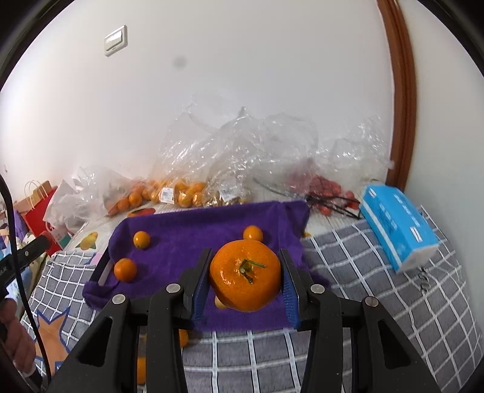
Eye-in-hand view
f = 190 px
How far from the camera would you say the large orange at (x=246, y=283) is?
88 millimeters, roughly.

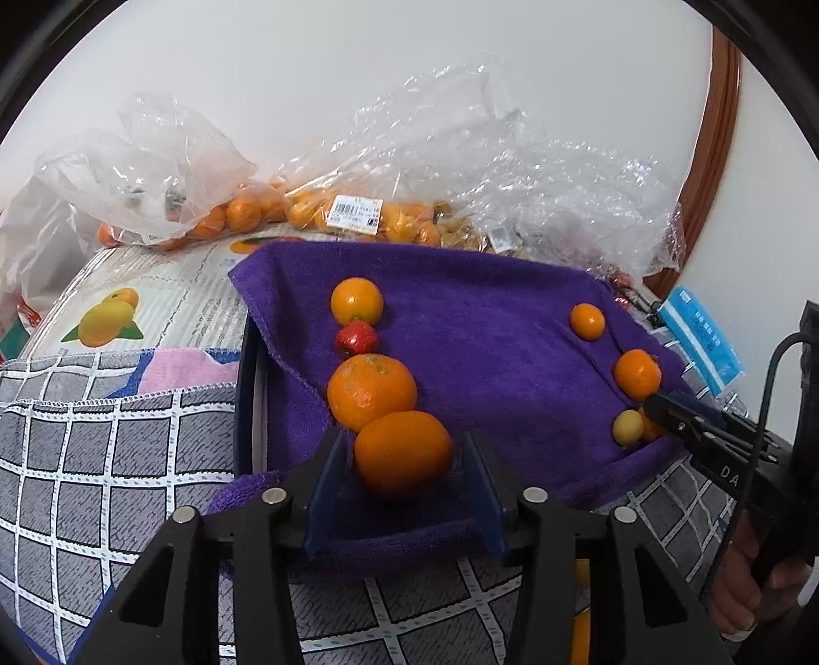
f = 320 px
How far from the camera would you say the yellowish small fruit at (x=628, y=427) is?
169 millimeters, roughly.

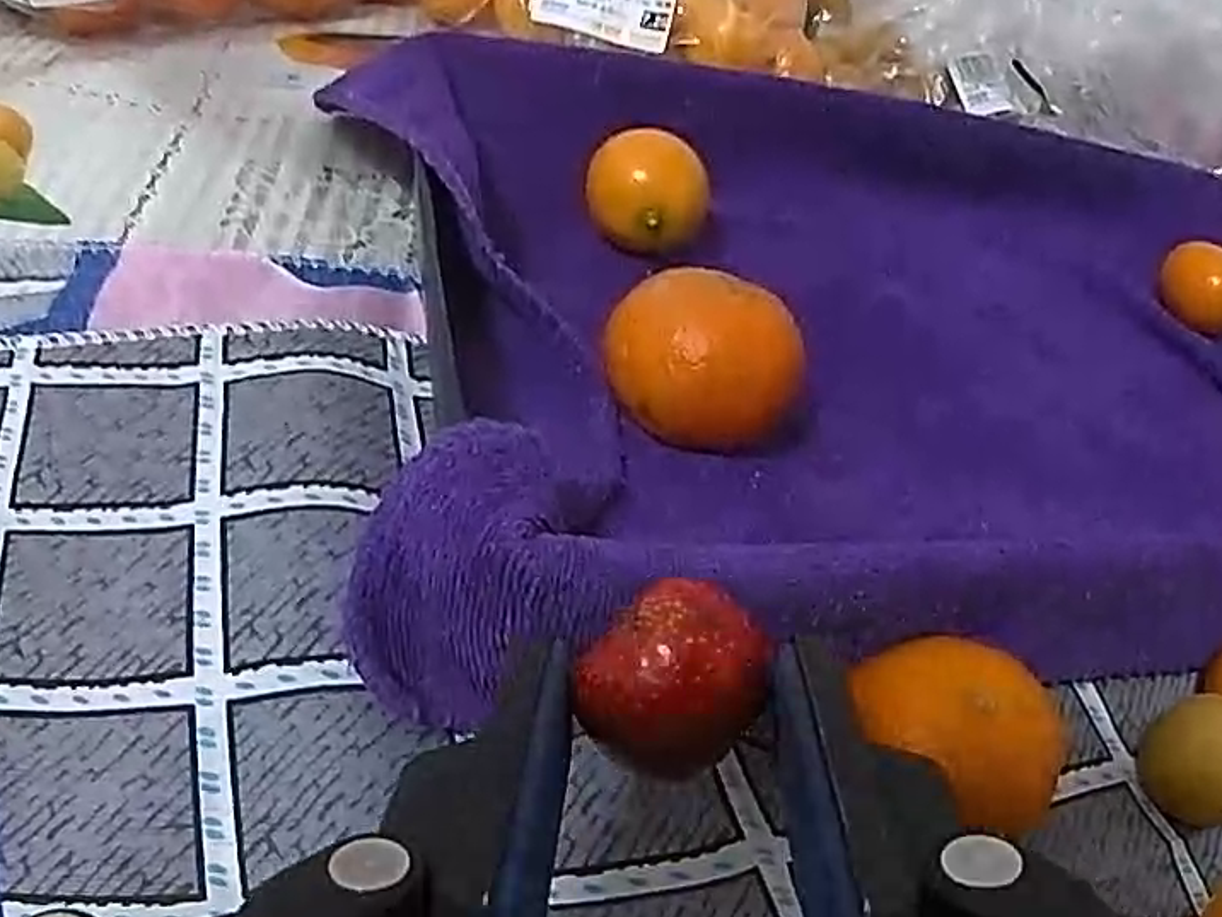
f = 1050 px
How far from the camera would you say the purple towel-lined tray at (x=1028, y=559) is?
176 millimeters, roughly.

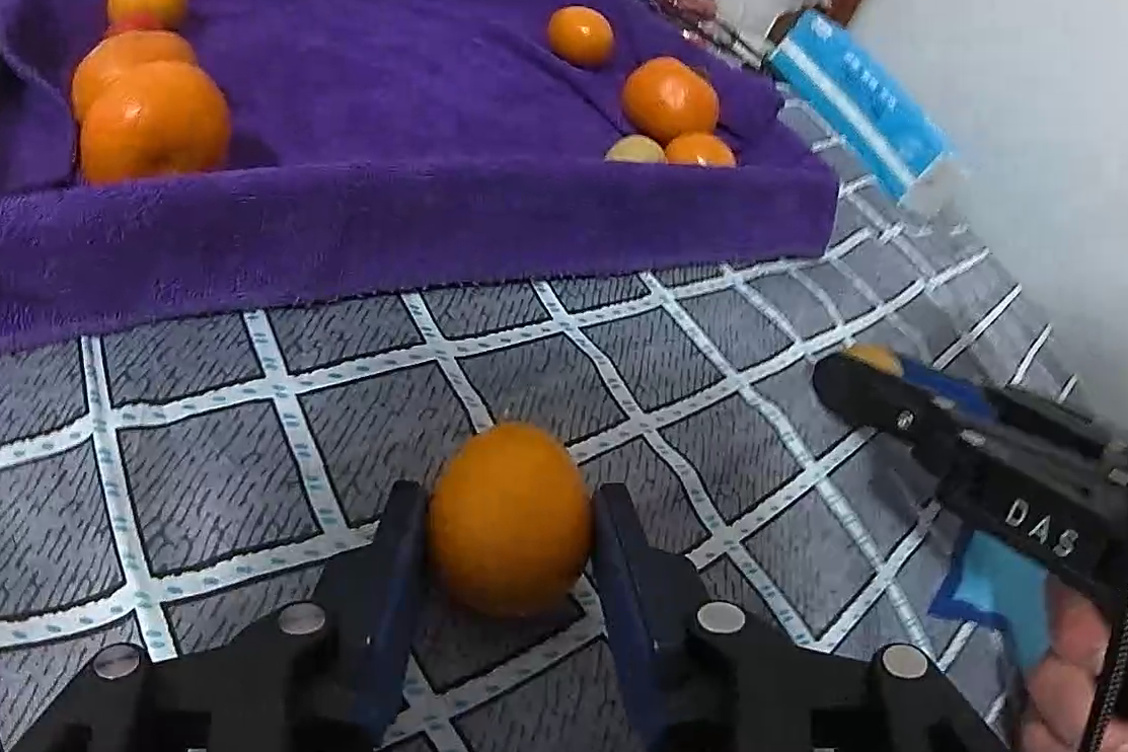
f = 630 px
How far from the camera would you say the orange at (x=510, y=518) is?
104 millimeters, roughly.

